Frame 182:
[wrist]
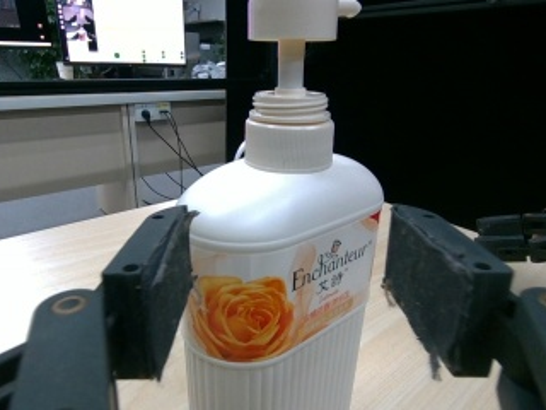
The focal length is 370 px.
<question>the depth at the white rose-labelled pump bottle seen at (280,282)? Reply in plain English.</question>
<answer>I'd say 13.1 centimetres.</answer>
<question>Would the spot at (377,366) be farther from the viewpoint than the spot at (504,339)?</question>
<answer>Yes</answer>
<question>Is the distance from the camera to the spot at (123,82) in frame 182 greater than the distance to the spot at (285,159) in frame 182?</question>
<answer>Yes</answer>
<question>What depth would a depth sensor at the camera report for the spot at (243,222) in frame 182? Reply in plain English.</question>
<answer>Around 12.5 centimetres.</answer>
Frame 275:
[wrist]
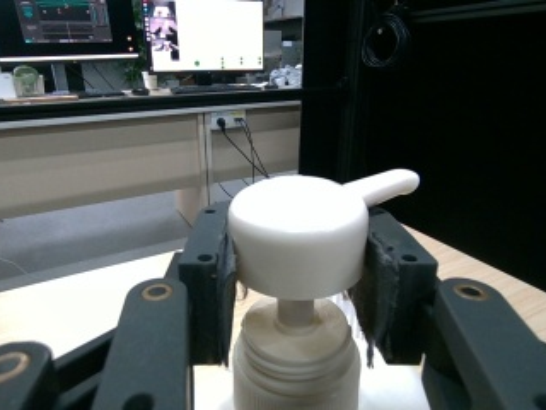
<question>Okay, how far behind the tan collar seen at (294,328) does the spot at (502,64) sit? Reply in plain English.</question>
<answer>By about 95.4 centimetres.</answer>
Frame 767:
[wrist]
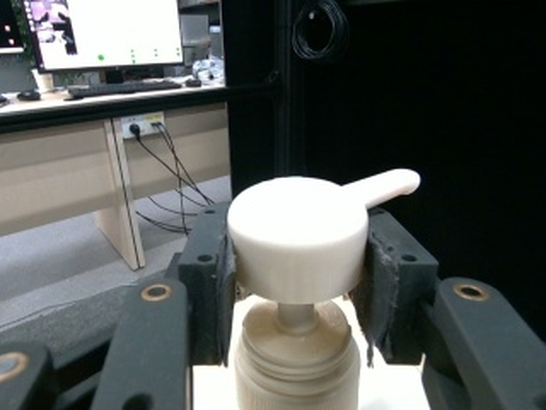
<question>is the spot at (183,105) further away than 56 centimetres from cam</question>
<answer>Yes</answer>
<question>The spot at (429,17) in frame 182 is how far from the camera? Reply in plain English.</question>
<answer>111.5 centimetres.</answer>
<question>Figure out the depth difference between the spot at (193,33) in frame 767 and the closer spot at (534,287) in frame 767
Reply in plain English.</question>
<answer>I'd say 432.4 centimetres.</answer>
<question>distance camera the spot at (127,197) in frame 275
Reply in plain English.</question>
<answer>Close to 167.0 centimetres.</answer>
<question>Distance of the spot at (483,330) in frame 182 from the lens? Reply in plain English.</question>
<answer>I'd say 7.3 centimetres.</answer>
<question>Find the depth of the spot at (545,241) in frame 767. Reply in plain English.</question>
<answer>86.0 centimetres or so.</answer>
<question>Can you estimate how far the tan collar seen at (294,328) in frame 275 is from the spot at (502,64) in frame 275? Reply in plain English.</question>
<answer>Around 121.9 centimetres, point to point.</answer>
